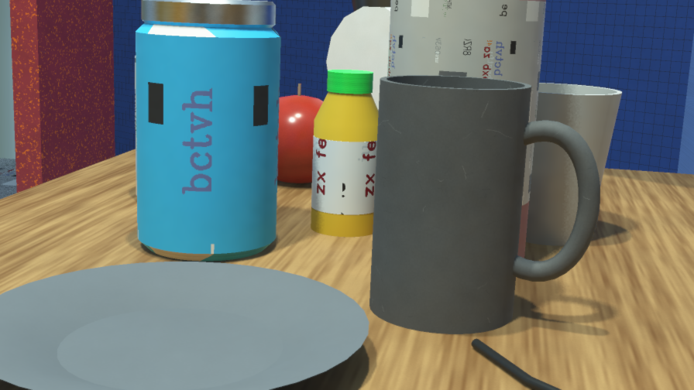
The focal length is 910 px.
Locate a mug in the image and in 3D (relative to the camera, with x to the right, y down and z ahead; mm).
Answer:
[462,201], at (52, 3, 413)

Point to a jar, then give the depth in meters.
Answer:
(207, 128), 0.505 meters

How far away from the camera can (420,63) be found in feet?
1.630

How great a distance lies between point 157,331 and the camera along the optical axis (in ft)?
1.326

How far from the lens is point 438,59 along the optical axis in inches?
19.32

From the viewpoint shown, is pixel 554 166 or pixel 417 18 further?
pixel 554 166

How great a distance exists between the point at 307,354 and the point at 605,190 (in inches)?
18.96

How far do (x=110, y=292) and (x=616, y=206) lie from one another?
0.437 meters

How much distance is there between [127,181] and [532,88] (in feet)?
1.208

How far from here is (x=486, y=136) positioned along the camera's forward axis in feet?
1.341

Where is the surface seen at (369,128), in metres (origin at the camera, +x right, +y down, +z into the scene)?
(0.015, -0.043, 0.584)

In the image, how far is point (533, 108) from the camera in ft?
1.689

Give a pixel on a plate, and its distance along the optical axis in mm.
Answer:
(175, 328), 409 mm

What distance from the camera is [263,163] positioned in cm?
52.9

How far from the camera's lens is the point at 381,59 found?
76.7cm

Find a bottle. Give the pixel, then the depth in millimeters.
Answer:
(345, 156), 583 millimeters

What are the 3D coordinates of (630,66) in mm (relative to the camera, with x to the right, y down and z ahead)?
(874, -397, 2799)

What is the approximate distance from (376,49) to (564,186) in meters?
0.251

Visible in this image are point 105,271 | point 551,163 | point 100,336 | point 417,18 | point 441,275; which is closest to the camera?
point 100,336

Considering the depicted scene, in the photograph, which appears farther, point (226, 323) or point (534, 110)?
point (534, 110)

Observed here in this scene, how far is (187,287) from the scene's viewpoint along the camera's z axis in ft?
1.466
